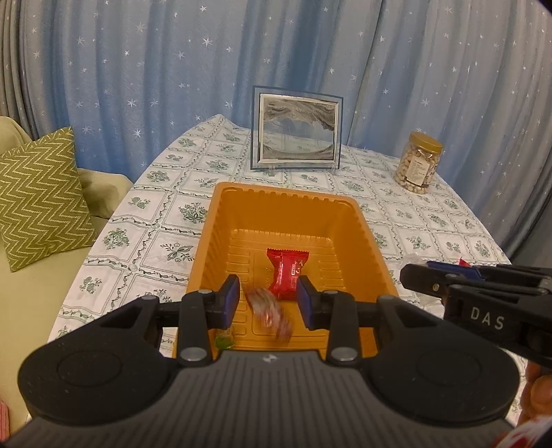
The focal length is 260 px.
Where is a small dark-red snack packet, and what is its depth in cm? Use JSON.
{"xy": [288, 263], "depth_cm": 29.3}
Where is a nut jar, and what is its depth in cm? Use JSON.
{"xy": [420, 158], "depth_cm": 53.2}
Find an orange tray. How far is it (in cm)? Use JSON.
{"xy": [248, 220], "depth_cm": 37.6}
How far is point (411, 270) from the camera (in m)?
0.16
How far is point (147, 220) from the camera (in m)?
0.36
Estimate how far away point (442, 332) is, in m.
0.06
